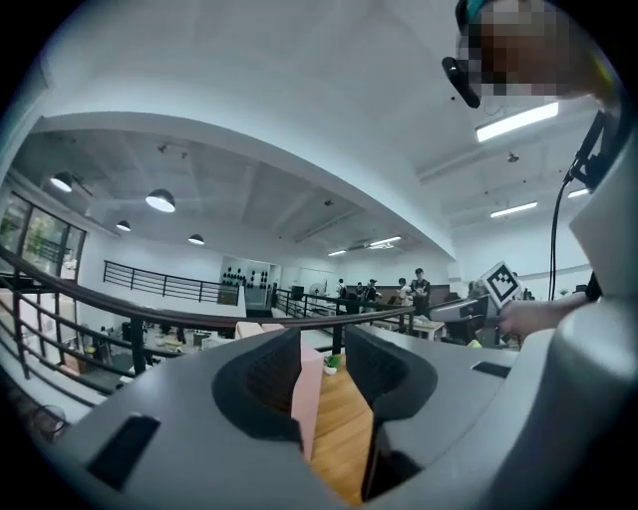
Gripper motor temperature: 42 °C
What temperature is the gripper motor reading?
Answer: The gripper motor is reading 42 °C.
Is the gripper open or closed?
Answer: The gripper is open, with a gap between its two black fingers.
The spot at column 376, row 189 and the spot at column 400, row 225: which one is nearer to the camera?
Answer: the spot at column 376, row 189
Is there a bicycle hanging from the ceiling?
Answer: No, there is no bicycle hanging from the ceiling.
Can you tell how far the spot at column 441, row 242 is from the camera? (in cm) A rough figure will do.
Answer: around 276 cm
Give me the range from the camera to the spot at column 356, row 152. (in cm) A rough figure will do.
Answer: around 148 cm
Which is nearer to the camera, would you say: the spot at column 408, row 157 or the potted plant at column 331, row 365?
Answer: the potted plant at column 331, row 365
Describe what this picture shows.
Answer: A fisheye view from a gripper shows its two black fingers over a wooden surface with a pink object and a small green plant, in a bright white room with dark railings, ceiling lights, people in the background and a person with a blurred face close by on the right.
